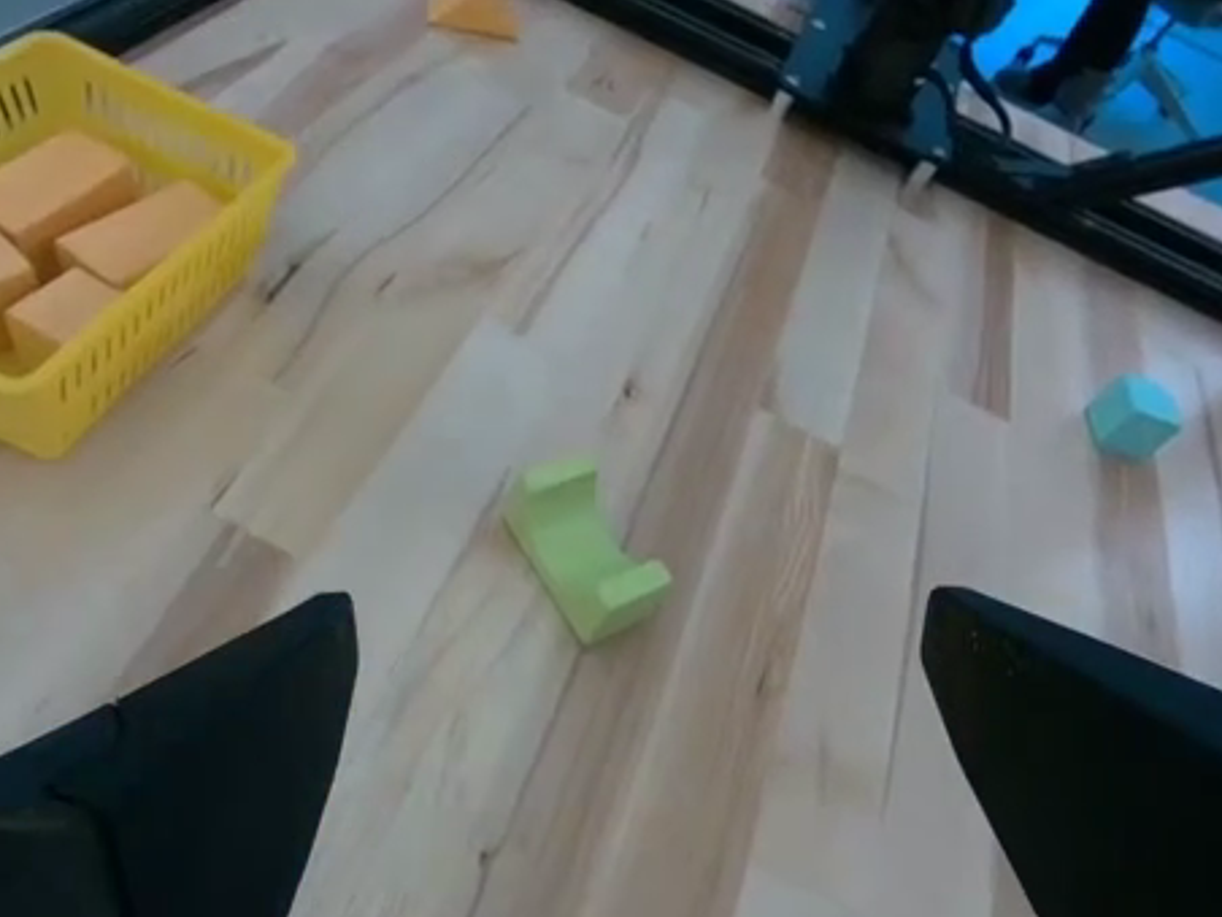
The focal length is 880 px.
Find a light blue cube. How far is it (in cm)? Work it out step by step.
Location: (1131, 412)
Edge pixels: (1101, 450), (1164, 387)
Apparent size = √((1164 - 1101)² + (450 - 387)²) = 89 px
Physical size ≈ 4.6 cm
Depth = focal length · physical size / apparent size = 880 · 4.6 / 89 = 45.5 cm
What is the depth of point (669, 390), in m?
0.404
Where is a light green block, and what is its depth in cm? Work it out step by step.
Location: (609, 591)
Edge pixels: (531, 468), (635, 623)
Apparent size = √((635 - 531)² + (623 - 468)²) = 187 px
Physical size ≈ 6.6 cm
Depth = focal length · physical size / apparent size = 880 · 6.6 / 187 = 31.1 cm
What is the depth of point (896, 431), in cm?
43.3
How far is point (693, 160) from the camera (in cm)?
52.8
